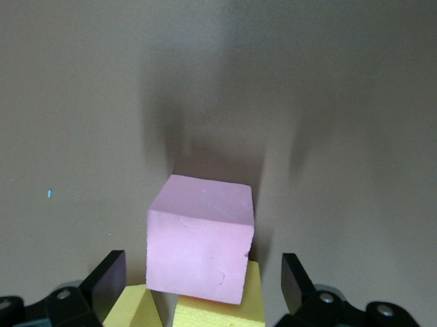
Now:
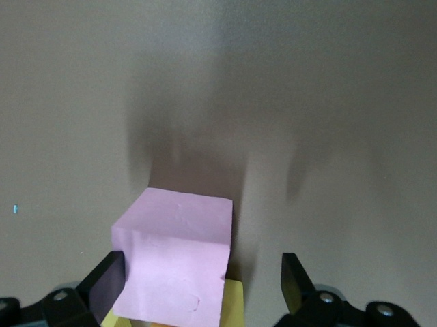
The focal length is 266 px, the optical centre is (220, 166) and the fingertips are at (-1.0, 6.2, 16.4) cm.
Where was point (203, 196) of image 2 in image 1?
[223, 182]
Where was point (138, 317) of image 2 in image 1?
[168, 290]
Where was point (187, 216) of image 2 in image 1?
[212, 201]
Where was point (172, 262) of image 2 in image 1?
[201, 241]
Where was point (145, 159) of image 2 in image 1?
[167, 148]
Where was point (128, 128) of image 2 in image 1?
[147, 118]
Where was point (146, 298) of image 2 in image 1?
[177, 273]
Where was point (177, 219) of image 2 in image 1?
[204, 203]
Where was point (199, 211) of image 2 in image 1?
[222, 196]
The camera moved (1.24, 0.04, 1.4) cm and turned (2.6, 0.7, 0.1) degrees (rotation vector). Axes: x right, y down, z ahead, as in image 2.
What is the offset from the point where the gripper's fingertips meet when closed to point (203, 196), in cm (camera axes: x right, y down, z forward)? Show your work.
Same point in image 1: (223, 182)
Lens distortion: small
With the camera's turn undone = (223, 182) rotated by (-2.6, -0.7, -0.1) degrees = (220, 194)
Shift in x = 220 - 203 = 17 px
Pixels from centre = 220 - 220 = 0 px
Depth = (focal length × move right - pixels from centre × move ahead) / shift = (266 × 1.24 - 0 × 1.4) / 17 = (329.84 - 0) / 17 = 329.84 / 17 = 19.4 cm
Right of the camera = (x - centre x) × depth / focal length = (203 - 220) × 19.4 / 266 = -1.2 cm
Down from the camera = (y - centre y) × depth / focal length = (196 - 166) × 19.4 / 266 = 2.2 cm
Offset = (right, down, depth) - fingertips = (-1.2, 2.2, 19.4) - (-1.0, 6.2, 16.4) = (-0.2, -4.0, 3.0) cm
Between the fingers? no
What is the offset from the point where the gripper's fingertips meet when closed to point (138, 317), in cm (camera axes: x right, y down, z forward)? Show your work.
Same point in image 1: (168, 290)
Lens distortion: small
With the camera's turn undone = (168, 290) rotated by (-2.6, -0.7, -0.1) degrees = (164, 305)
Shift in x = 164 - 138 = 26 px
Pixels from centre = 164 - 220 = -56 px
Depth = (focal length × move right - pixels from centre × move ahead) / shift = (266 × 1.24 - (-56) × 1.4) / 26 = (329.84 - (-78.4)) / 26 = 408.24 / 26 = 15.7 cm
Right of the camera = (x - centre x) × depth / focal length = (138 - 220) × 15.7 / 266 = -4.8 cm
Down from the camera = (y - centre y) × depth / focal length = (317 - 166) × 15.7 / 266 = 8.9 cm
Offset = (right, down, depth) - fingertips = (-4.8, 8.9, 15.7) - (-1.0, 6.2, 16.4) = (-3.8, 2.7, -0.7) cm
Between the fingers? no
